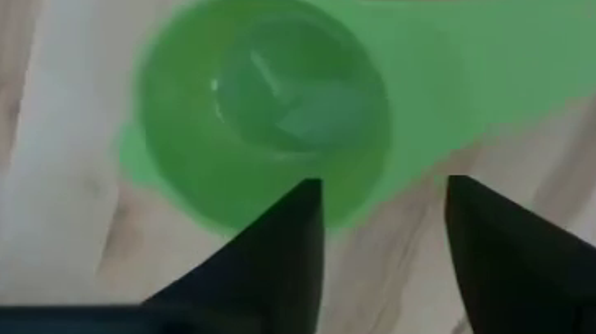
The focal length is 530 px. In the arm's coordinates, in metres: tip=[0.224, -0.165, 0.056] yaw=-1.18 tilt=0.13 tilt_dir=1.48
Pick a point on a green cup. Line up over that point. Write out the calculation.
Green cup: pixel (305, 84)
Spot straight below the gripper: (388, 118)
Error right in the image ≈ -0.027 m
Error up in the image ≈ 0.009 m
Image right, in the arm's axes = (cos(yaw), sin(yaw)) = (cos(-1.18), sin(-1.18)) = (0.381, -0.925)
Image up, in the arm's axes = (-sin(yaw), cos(yaw)) = (0.925, 0.381)
Move = error right × image right + error up × image up = -0.027 × (0.381, -0.925) + 0.009 × (0.925, 0.381) = (-0.002, 0.028) m
Goal = tip + move = (0.224, -0.165) + (-0.002, 0.028) = (0.222, -0.137) m
Length of the move = √((-0.002)² + 0.028²) = 0.028 m
Lined up before the move (within 0.02 m)? 0.028 ≥ 0.02, so no
